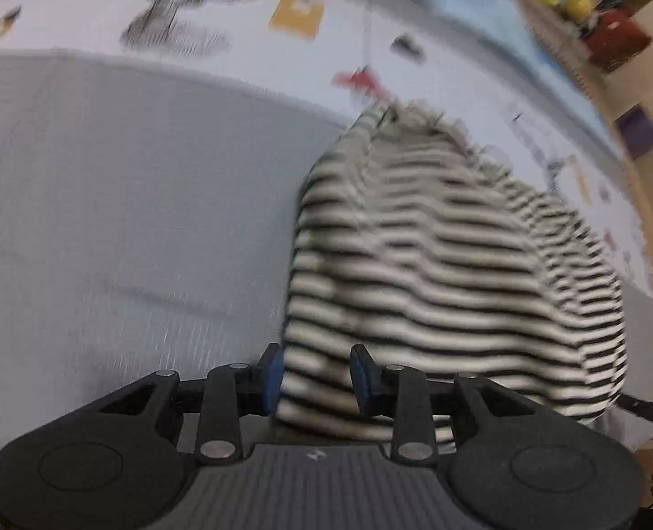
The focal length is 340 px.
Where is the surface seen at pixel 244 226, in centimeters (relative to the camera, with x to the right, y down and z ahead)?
(-5.8, -2.7, 23.2)

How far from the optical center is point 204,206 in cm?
22.4

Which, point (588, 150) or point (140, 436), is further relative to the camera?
point (588, 150)

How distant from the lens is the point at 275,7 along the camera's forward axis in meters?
0.331

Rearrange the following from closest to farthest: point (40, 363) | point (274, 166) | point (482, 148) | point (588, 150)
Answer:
point (40, 363), point (274, 166), point (482, 148), point (588, 150)

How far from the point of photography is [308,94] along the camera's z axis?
29.8cm

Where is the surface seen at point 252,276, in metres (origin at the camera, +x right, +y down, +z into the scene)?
(-0.050, 0.008, 0.224)

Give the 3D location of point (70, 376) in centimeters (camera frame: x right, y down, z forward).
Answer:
(-15.8, 6.8, 15.5)

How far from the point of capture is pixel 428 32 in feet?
1.543

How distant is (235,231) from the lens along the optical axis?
0.228 meters

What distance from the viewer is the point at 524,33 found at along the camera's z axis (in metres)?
0.568

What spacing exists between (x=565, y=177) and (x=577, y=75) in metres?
1.101

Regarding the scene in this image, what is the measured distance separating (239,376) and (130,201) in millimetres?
173

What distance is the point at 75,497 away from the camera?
0.036 meters

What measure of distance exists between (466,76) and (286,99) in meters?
0.360

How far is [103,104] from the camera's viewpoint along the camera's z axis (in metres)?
0.211

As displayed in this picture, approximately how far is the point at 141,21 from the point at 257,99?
17.9cm

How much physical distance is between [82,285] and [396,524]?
21.5 centimetres

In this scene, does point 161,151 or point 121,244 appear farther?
point 161,151

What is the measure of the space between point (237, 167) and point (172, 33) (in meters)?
0.189

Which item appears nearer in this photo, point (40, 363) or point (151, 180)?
point (40, 363)

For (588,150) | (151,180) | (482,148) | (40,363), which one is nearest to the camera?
(40,363)

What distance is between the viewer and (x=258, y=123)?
0.868 feet
